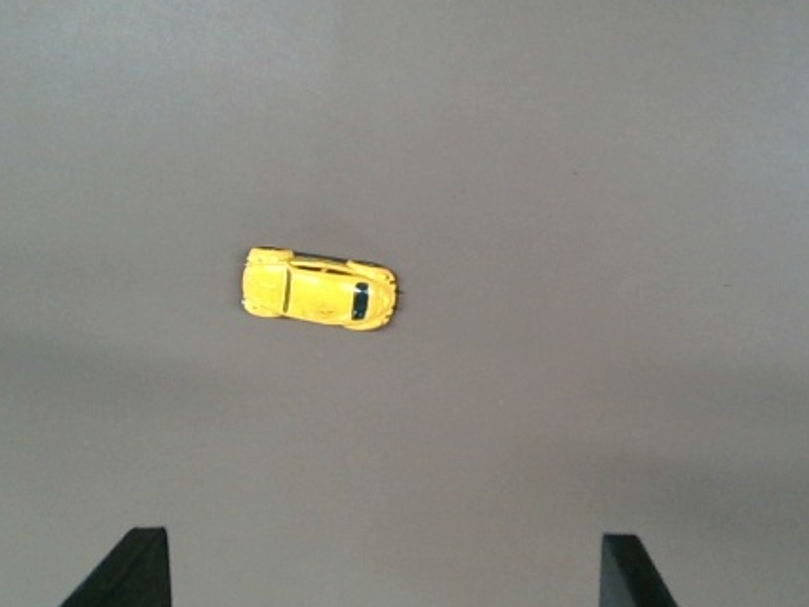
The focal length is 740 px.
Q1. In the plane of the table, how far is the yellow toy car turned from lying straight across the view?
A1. 7 deg.

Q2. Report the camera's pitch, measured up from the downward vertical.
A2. 13 deg.

